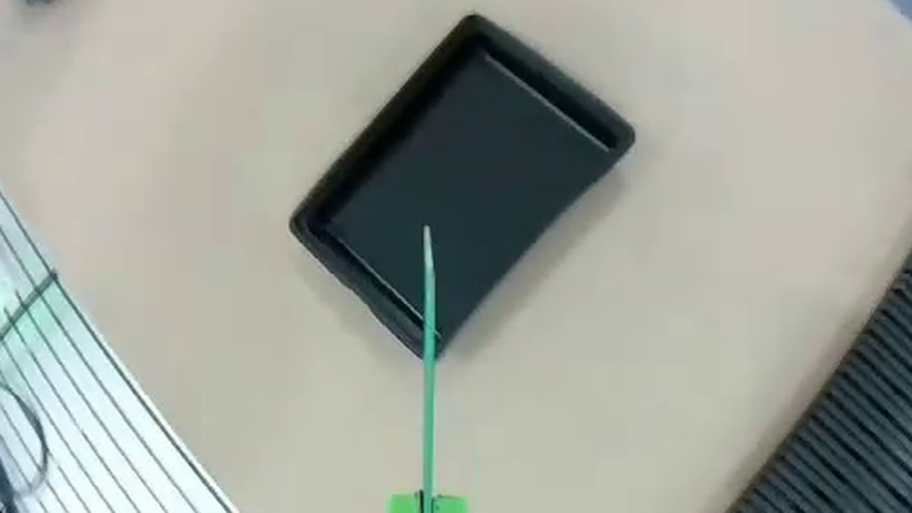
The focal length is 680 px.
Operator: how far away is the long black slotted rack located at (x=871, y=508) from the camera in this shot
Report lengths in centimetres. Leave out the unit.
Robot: 34.5
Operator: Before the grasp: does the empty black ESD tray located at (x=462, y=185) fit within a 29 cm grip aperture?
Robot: yep
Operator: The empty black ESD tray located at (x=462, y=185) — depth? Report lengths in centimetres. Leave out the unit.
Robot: 43.8
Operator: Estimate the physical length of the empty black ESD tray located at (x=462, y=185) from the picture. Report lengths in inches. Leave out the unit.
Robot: 7.5
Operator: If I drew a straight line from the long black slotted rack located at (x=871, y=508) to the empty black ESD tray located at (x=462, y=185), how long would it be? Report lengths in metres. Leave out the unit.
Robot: 0.337
